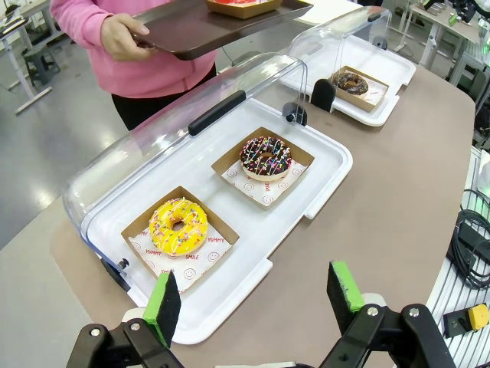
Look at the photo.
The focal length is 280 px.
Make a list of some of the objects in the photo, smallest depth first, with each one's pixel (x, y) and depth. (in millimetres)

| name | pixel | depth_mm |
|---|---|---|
| clear plastic lid | [130, 158] | 308 |
| white tray | [211, 300] | 380 |
| yellow donut | [193, 234] | 405 |
| cardboard box | [141, 223] | 434 |
| chocolate donut | [262, 158] | 485 |
| black cable | [475, 279] | 497 |
| cardboard box | [224, 162] | 503 |
| chocolate donut | [352, 83] | 652 |
| cardboard box | [377, 90] | 661 |
| white tray | [387, 67] | 763 |
| clear plastic lid | [351, 40] | 854 |
| gray stool | [40, 63] | 2285 |

